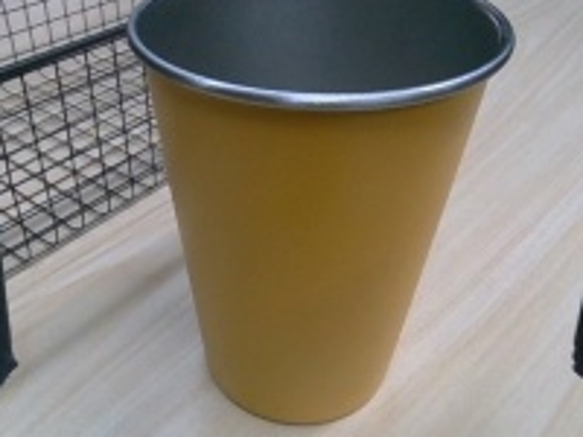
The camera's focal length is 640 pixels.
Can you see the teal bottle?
nope

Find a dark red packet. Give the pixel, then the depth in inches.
I can't tell, because I don't see any dark red packet.

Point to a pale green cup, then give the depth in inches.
The camera can't see the pale green cup from here.

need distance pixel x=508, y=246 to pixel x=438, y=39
The estimated distance from pixel x=438, y=39 to pixel x=508, y=246 is 4.8 in.

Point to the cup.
x=319, y=190

